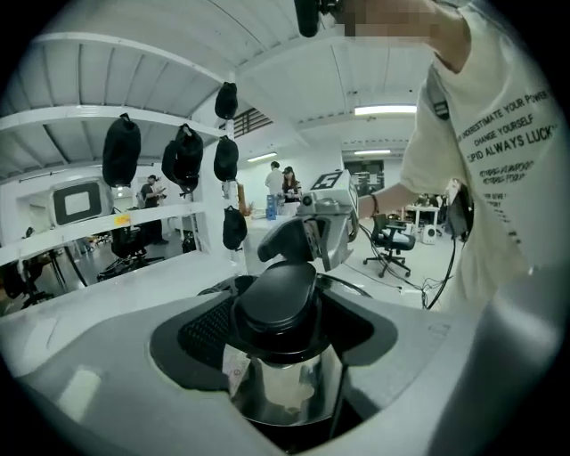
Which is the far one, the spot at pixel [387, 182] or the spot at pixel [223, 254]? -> spot at pixel [387, 182]
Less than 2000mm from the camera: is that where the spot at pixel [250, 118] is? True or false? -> False.
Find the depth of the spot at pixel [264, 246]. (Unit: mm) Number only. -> 173
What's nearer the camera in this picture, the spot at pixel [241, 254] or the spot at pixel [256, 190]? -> spot at pixel [241, 254]
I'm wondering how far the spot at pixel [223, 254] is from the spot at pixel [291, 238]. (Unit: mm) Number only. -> 1158
